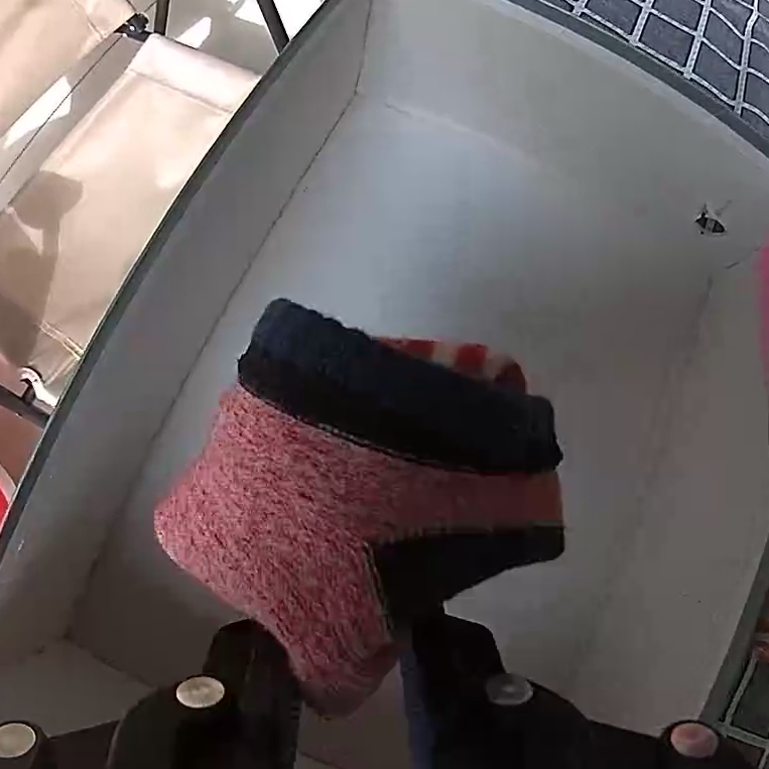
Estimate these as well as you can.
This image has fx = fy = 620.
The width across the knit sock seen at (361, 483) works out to 5.5 cm.
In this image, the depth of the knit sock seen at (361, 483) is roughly 8.0 cm.
